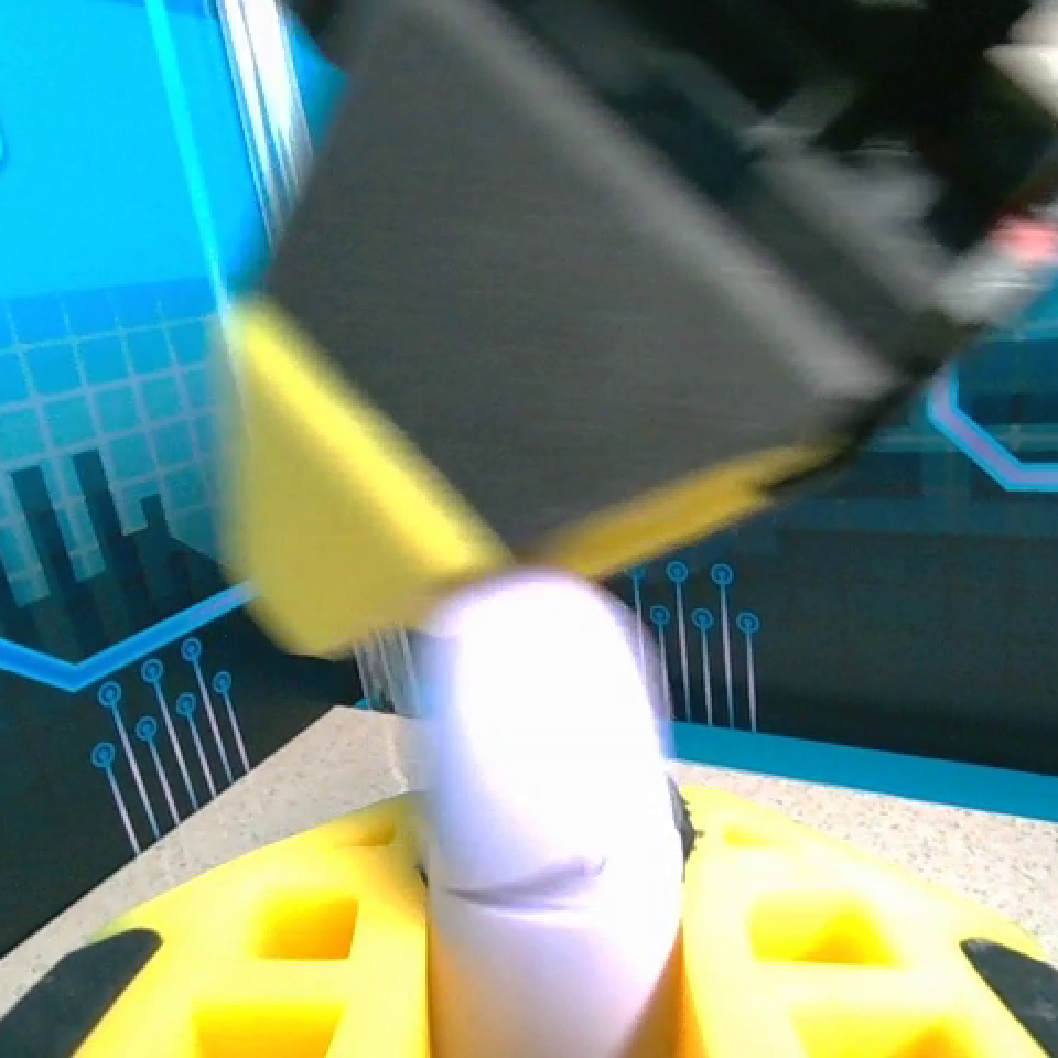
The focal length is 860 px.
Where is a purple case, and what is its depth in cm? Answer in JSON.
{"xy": [545, 818], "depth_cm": 6.4}
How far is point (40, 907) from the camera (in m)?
0.572
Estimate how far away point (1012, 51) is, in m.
0.073
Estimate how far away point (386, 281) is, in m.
0.073
